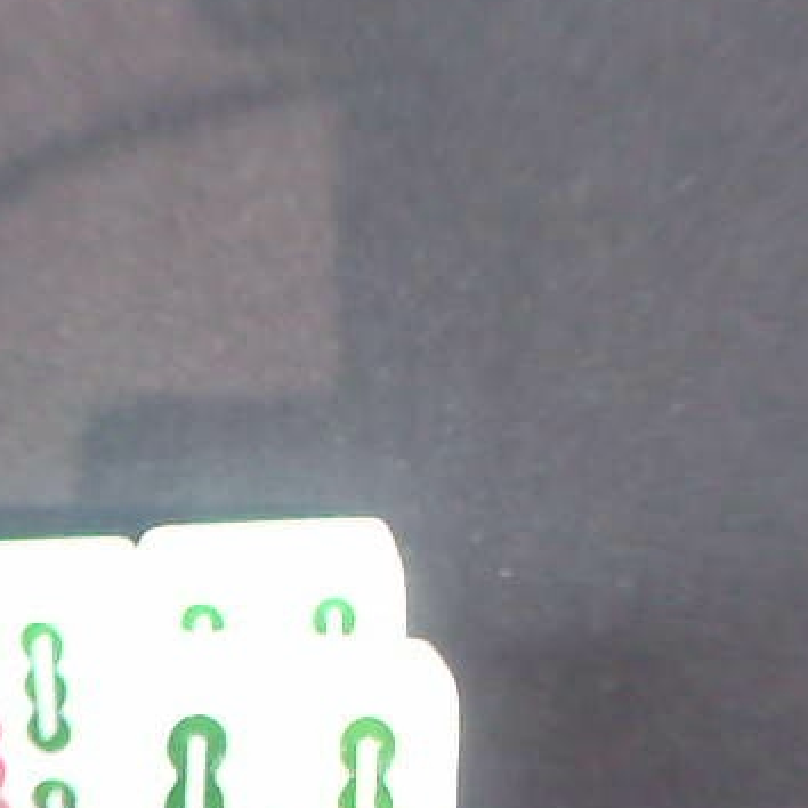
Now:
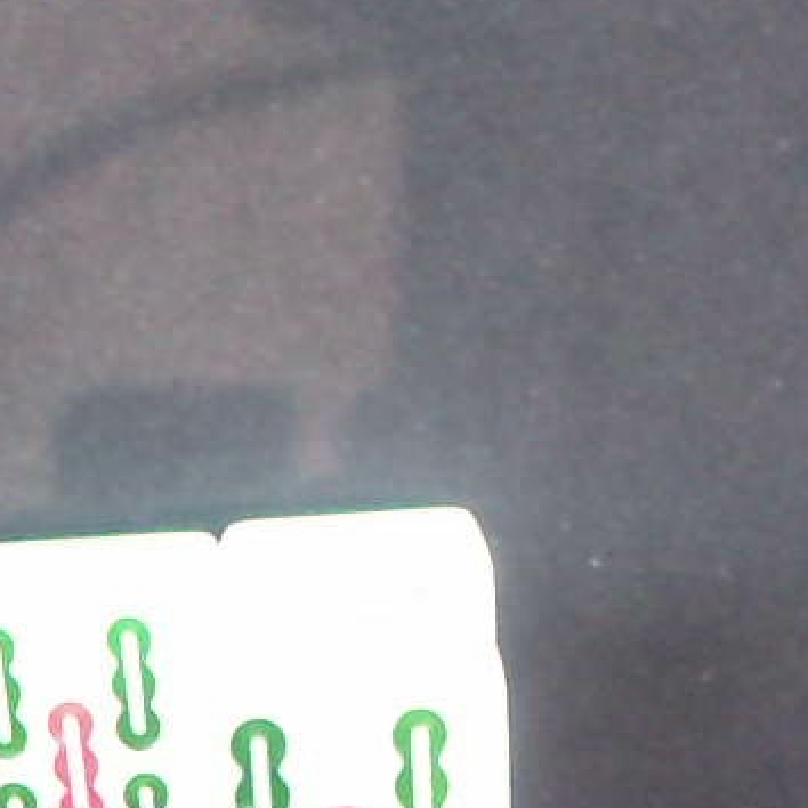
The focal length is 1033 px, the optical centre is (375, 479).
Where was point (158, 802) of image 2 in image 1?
[66, 807]
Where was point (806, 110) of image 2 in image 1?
[707, 152]
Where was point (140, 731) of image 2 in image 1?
[49, 735]
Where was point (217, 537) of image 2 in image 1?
[135, 541]
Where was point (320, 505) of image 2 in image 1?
[240, 514]
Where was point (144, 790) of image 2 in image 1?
[53, 795]
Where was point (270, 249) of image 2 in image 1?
[196, 263]
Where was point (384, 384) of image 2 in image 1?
[305, 397]
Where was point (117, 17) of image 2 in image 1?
[49, 30]
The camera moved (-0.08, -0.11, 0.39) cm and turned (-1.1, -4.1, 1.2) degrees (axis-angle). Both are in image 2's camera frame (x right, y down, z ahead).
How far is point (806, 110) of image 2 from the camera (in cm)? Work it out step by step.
Match in image 1: (707, 152)
Lens distortion: small
Corrected for the turn = (707, 152) rotated by (1.1, 4.1, -1.2) degrees = (786, 113)
Shift in x = 786 − 806 = -20 px
Pixels from centre = 786 − 375 = 411 px
Depth = (focal length × move right − pixels from centre × move ahead) ÷ shift = (1033 × (-0.08) − 411 × 0.39) ÷ (-20) = (-82.64 − 160.29) ÷ (-20) = -242.93 ÷ (-20) = 12.1 cm
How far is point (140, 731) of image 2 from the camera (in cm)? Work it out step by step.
Match in image 1: (49, 735)
Lens distortion: small
Corrected for the turn = (49, 735) rotated by (1.1, 4.1, -1.2) degrees = (135, 715)
Shift in y = 715 − 731 = -16 px
Pixels from centre = 715 − 479 = 236 px
Depth = (focal length × move down − pixels from centre × move ahead) ÷ shift = (1033 × (-0.11) − 236 × 0.39) ÷ (-16) = (-113.63 − 92.04) ÷ (-16) = -205.67 ÷ (-16) = 12.9 cm
